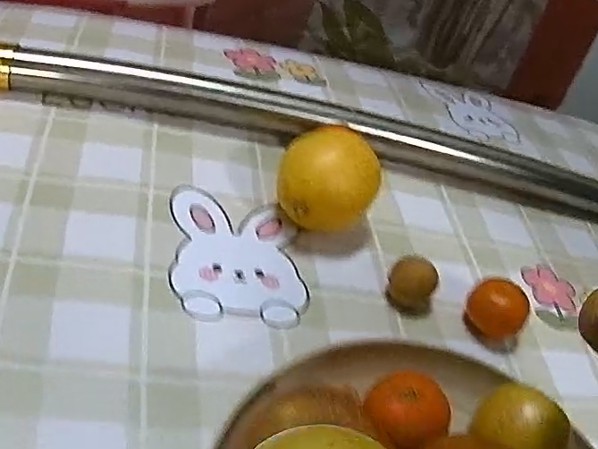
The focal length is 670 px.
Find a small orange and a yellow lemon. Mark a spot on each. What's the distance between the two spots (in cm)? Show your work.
Small orange: at (496, 308), depth ≈ 35.0 cm
Yellow lemon: at (329, 178), depth ≈ 34.3 cm
Gap across the image ≈ 11.3 cm
Depth gap = 35.0 - 34.3 = 0.7 cm
Distance = √(gap across the image² + depth gap²) = √(11.3² + 0.7²) = 11.3 cm
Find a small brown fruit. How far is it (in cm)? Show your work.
Position in the image: (411, 281)
Edges: (400, 312), (421, 256)
Size in pixels = √((421 - 400)² + (312 - 256)²) = 60 px
Physical size ≈ 3.2 cm
Depth = focal length · physical size / size in pixels = 670 · 3.2 / 60 = 35.7 cm
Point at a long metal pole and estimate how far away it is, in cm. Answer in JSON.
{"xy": [240, 91], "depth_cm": 40.4}
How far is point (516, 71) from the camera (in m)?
0.816
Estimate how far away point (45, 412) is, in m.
0.248
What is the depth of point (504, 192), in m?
0.479
